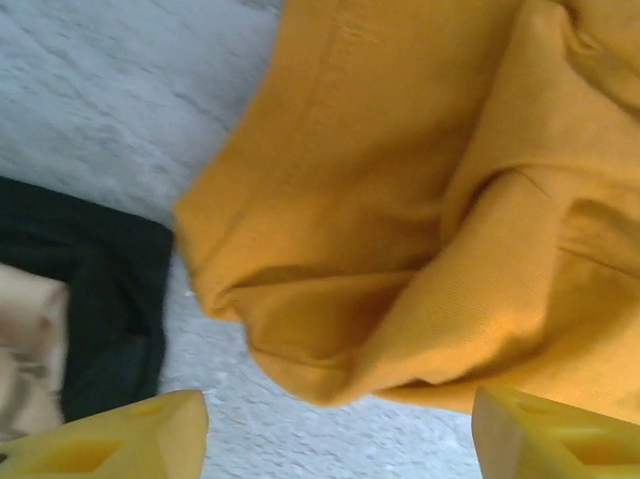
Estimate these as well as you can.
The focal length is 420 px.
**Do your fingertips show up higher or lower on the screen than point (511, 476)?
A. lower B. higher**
B

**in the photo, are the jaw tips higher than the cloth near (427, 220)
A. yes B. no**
B

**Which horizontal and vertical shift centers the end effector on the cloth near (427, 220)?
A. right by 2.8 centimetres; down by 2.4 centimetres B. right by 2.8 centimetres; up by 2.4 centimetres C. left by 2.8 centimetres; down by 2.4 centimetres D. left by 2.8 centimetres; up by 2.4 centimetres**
B

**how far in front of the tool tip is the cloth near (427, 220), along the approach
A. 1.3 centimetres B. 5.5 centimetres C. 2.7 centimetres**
B

